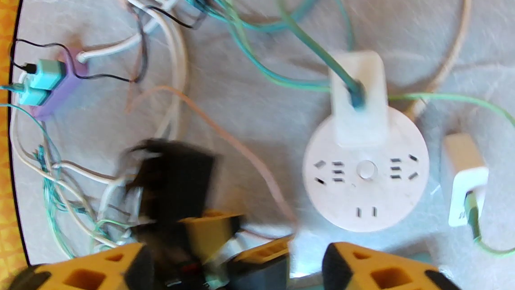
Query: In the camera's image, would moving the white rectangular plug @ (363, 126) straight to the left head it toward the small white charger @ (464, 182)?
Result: No
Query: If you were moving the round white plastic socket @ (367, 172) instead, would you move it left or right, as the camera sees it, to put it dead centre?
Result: Left
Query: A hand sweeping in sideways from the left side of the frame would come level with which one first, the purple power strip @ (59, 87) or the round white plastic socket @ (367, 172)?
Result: The purple power strip
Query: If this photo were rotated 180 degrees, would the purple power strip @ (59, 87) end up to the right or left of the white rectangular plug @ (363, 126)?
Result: Right
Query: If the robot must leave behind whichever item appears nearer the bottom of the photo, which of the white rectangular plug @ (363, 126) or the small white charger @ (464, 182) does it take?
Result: The white rectangular plug
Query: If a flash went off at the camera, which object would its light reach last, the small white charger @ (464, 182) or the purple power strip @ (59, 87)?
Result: The purple power strip
